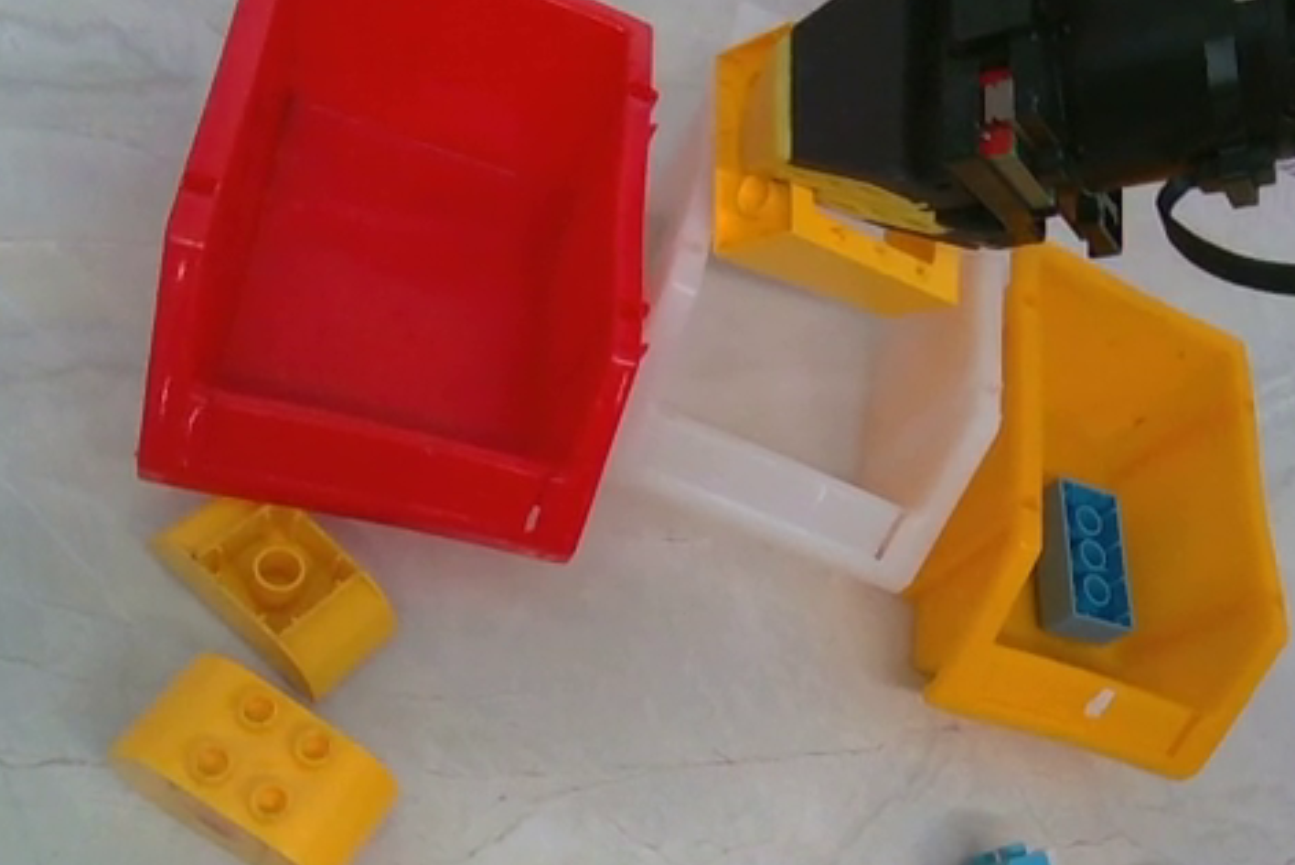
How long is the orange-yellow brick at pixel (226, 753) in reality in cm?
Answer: 6.0 centimeters
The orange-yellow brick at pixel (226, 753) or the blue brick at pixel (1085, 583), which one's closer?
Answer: the orange-yellow brick
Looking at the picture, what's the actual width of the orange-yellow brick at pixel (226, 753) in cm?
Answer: 3.7 centimeters
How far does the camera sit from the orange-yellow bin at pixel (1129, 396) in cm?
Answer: 46.2 centimeters
